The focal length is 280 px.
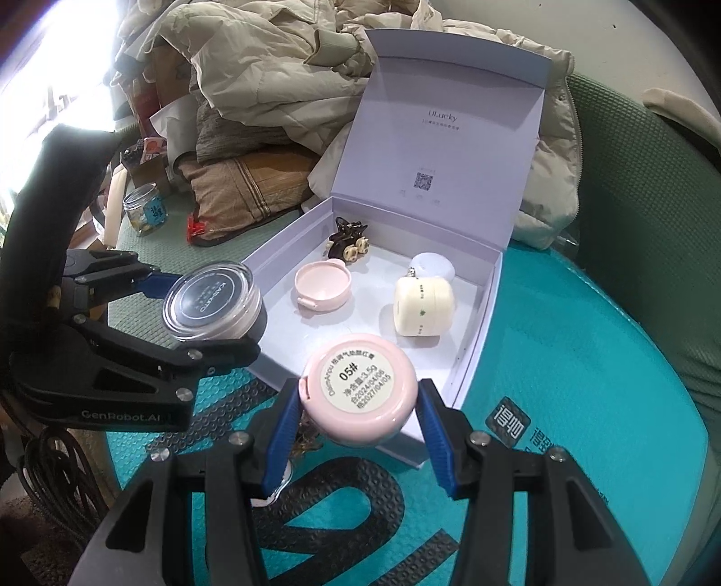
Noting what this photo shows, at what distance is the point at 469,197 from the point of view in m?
0.264

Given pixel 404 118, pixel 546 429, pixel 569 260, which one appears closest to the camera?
pixel 546 429

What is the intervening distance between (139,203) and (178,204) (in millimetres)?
117

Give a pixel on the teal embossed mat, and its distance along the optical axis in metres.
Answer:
(563, 360), 0.241 metres

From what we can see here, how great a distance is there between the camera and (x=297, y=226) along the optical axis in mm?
296

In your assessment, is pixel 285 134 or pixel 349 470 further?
pixel 285 134

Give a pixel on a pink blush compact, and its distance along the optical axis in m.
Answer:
[358, 390], 0.105 m

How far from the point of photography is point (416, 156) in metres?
0.275

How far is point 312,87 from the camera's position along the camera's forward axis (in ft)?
0.917

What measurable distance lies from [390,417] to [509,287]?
28.6cm

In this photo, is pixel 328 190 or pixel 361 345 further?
pixel 328 190

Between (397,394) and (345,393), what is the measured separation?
20 millimetres

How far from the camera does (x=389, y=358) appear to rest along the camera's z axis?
0.113 m

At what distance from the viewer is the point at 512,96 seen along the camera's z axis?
208 mm

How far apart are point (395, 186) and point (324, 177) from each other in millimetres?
107

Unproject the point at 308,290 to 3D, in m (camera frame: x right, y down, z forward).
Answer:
(-0.049, -0.021, 0.271)

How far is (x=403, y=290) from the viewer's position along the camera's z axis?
23.0 cm

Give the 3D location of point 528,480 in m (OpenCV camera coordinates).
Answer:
(0.052, 0.051, 0.061)

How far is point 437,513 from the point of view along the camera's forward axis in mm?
161
